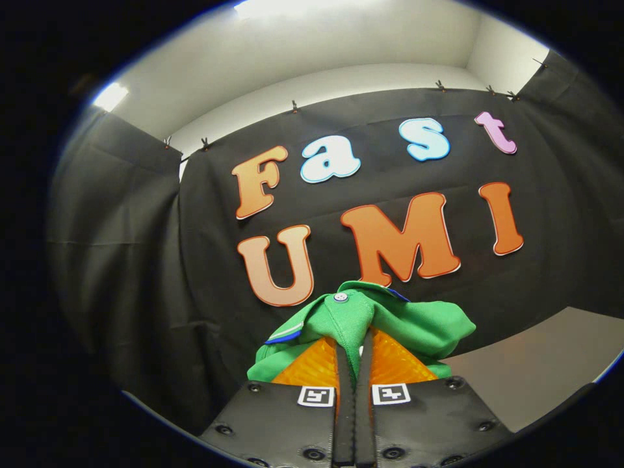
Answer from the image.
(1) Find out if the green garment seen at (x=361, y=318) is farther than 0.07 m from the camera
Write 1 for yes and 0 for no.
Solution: 1
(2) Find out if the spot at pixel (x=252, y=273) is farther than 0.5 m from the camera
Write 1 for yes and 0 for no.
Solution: 1
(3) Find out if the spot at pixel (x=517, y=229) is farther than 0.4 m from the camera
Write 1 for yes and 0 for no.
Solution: 1
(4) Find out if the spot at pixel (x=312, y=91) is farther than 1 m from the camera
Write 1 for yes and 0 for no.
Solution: 1
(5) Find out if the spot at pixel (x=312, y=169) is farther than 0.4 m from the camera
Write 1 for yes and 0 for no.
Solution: 1
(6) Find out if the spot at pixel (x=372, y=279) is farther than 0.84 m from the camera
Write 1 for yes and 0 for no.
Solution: 0
